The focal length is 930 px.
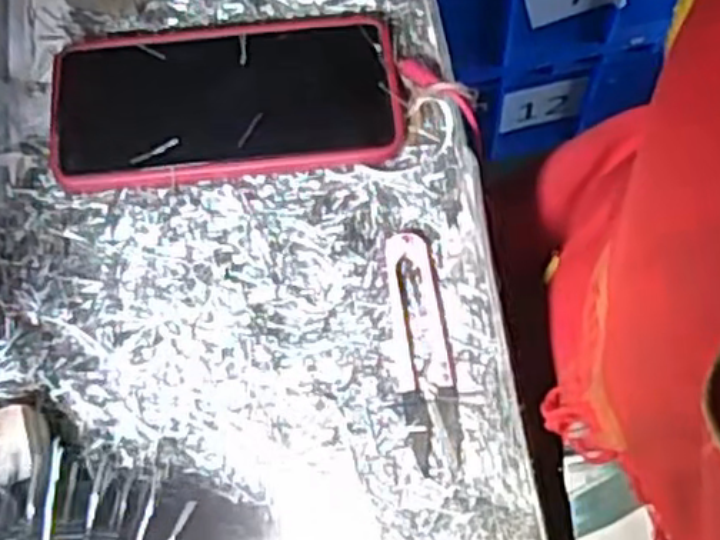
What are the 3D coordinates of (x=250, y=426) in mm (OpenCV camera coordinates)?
(-46, 65, 399)

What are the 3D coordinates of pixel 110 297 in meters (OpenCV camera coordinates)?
(-0.106, 0.011, 0.403)

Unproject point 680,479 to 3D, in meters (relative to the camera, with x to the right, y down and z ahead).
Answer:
(0.101, 0.066, 0.296)

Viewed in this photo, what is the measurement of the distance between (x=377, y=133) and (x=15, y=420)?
19.6 centimetres

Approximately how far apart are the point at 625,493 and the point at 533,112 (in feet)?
2.688

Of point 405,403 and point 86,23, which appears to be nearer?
point 405,403

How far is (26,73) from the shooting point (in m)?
0.463

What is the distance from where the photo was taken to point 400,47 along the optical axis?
0.454 metres

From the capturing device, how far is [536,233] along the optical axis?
47.8 centimetres

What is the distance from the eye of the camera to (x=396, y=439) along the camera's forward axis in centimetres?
39.4

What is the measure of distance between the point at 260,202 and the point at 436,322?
98 mm

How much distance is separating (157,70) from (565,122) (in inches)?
30.30

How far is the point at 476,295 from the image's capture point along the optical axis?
0.414 m

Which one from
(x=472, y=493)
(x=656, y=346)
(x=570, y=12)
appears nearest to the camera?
(x=656, y=346)

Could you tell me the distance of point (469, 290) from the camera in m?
0.415

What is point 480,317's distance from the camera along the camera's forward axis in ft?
1.347

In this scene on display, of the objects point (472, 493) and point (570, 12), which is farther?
point (570, 12)

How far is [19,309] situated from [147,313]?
5.2 centimetres

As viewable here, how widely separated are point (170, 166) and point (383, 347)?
4.96 inches

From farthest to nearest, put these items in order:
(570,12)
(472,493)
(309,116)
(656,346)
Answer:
1. (570,12)
2. (309,116)
3. (472,493)
4. (656,346)

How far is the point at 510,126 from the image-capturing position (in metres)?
1.111

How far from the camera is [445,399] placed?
1.300 ft

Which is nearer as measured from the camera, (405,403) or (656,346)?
(656,346)
